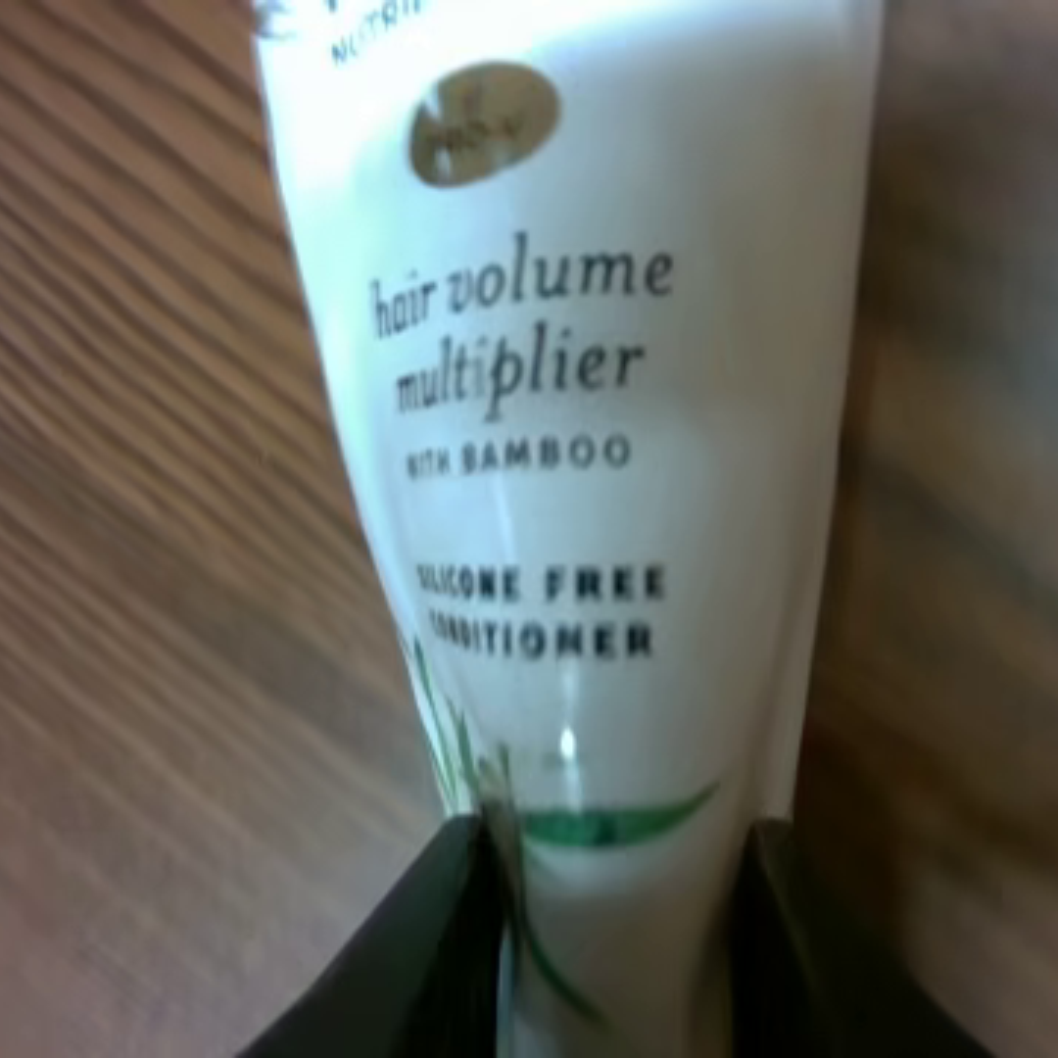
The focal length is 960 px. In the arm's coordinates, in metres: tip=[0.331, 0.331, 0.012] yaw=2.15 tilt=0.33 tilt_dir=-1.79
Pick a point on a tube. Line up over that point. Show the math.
Tube: pixel (571, 166)
Where the gripper would land: (615, 874)
Gap right in the picture ≈ -0.005 m
Gap up in the picture ≈ 0.068 m
Picture right, in the arm's axes = (cos(yaw), sin(yaw)) = (cos(2.15), sin(2.15)) = (-0.547, 0.837)
Picture up, in the arm's axes = (-sin(yaw), cos(yaw)) = (-0.837, -0.547)
Move = gap right * picture right + gap up * picture up = -0.005 * (-0.547, 0.837) + 0.068 * (-0.837, -0.547) = (-0.054, -0.041) m
Target = tip + move = (0.331, 0.331) + (-0.054, -0.041) = (0.277, 0.290) m
Distance to move = sqrt((-0.054)^2 + (-0.041)^2) = 0.068 m
Lined up before moving (within 0.02 m)? 0.068 >= 0.02, so no
